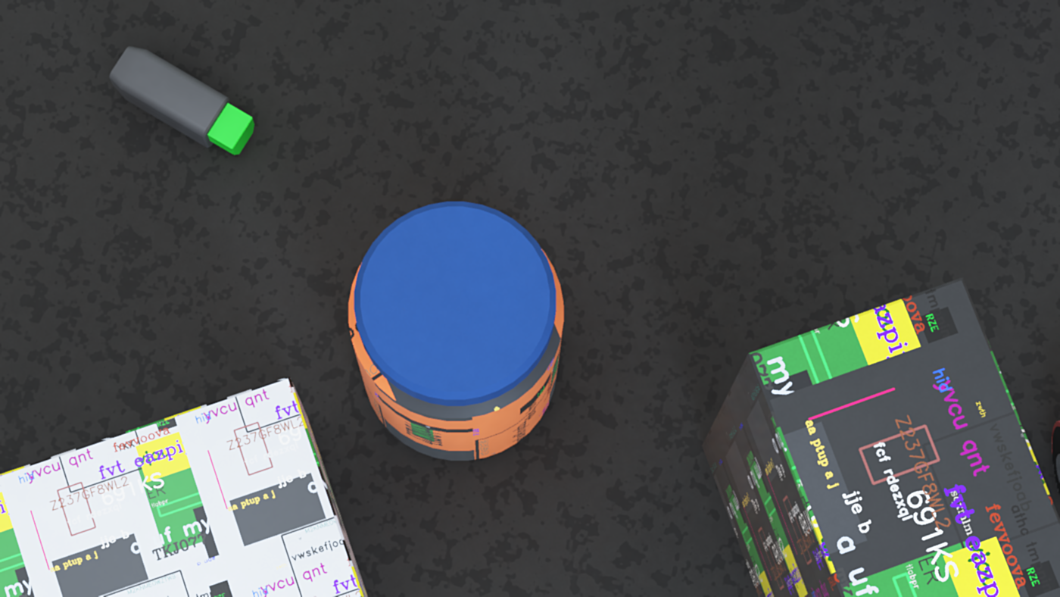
**I want to know how far the jar seen at x=457, y=329 is from the plug seen at x=180, y=101.**
165 mm

**how about the jar seen at x=457, y=329, is it farther than 1700 mm from the camera
Yes or no?**
No

**How far does the surface at x=395, y=298 lie from the point of view of this shot?**
Somewhere near 780 mm.

**Find the depth of the plug seen at x=180, y=101.**
889 mm from the camera.

